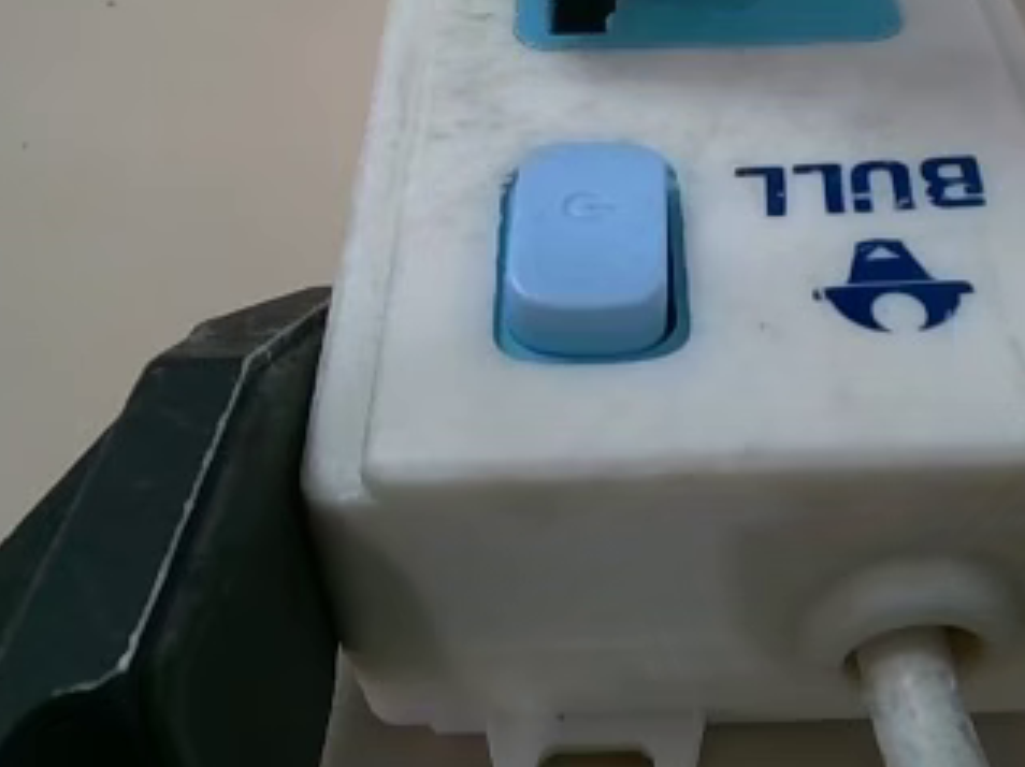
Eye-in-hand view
> With sorted(objs, key=lambda o: o.x), would the power strip appear before or after a detection at the image's centre column?
after
> If the arm carries something sideways from the power strip to the blue switch, which direction does it move across the picture, left or right?
left
